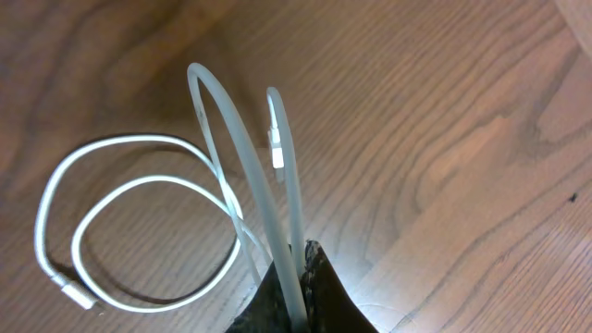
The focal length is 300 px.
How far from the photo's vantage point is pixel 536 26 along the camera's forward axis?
22.4 centimetres

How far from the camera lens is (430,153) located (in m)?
0.209

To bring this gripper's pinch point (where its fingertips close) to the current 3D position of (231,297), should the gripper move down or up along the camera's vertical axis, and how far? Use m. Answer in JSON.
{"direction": "down", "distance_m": 0.046}

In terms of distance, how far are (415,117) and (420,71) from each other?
3.1 cm

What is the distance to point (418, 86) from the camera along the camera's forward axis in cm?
20.4

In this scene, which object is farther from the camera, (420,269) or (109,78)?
(420,269)

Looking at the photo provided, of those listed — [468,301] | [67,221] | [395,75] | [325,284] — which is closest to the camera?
[325,284]

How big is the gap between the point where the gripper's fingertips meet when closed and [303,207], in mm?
95

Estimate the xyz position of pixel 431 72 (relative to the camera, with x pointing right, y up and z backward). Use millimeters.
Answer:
(95, 64, -205)

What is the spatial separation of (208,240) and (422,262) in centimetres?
14.8

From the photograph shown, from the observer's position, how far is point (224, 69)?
175 millimetres

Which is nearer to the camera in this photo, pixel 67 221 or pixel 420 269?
pixel 67 221

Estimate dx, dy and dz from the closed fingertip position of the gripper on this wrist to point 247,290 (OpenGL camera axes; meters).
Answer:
(-0.028, -0.043, -0.089)

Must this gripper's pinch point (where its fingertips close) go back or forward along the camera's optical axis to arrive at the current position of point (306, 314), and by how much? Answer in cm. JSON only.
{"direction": "back", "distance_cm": 3.4}

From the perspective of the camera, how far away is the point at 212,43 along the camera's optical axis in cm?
17.2

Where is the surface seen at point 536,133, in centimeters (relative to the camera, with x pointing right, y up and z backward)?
(18.7, 2.4, -22.9)

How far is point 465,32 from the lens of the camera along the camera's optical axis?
0.689ft

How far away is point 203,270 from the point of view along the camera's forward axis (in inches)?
6.98

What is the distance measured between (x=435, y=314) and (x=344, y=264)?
0.275 ft

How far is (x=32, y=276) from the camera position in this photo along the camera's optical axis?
0.157m

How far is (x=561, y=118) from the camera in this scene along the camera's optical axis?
23.4cm

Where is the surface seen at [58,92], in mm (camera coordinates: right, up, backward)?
(-123, 38, -156)

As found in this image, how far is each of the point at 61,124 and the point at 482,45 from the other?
272mm

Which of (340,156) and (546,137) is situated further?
(546,137)

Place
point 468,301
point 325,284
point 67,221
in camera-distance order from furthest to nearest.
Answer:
point 468,301 > point 67,221 > point 325,284

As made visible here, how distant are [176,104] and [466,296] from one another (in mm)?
243

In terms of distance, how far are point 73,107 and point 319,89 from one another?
138mm
